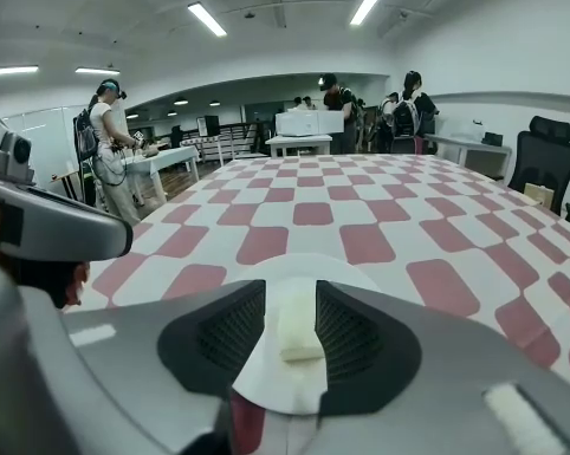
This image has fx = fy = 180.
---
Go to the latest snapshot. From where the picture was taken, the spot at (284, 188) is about 0.44 m away.
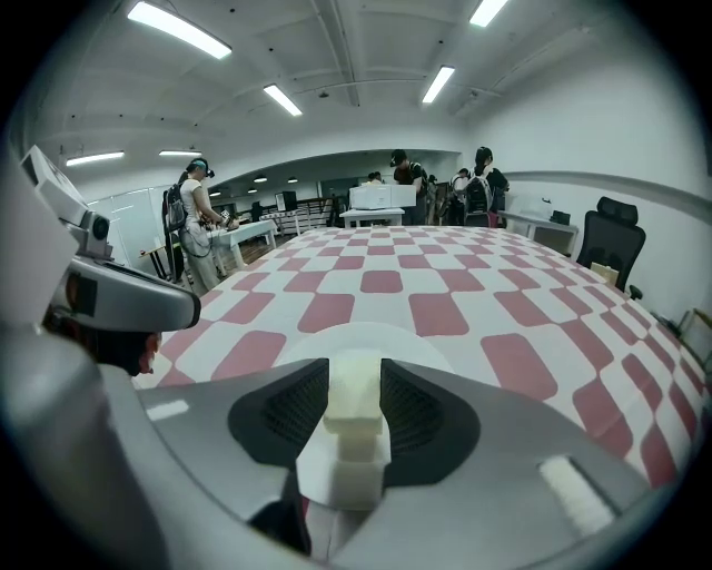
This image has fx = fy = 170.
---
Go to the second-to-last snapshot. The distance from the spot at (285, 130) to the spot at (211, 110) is 4.45 m.
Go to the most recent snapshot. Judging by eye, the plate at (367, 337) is 0.17 m from the camera.
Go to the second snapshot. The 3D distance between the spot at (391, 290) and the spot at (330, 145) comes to 4.87 m.
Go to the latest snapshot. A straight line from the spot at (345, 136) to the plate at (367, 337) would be 4.96 m long.
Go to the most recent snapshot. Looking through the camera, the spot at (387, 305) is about 0.23 m away.
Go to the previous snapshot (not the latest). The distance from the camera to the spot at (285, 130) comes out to 1.68 m.
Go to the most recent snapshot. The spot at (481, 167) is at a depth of 1.47 m.
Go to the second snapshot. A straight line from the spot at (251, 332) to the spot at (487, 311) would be 0.31 m long.
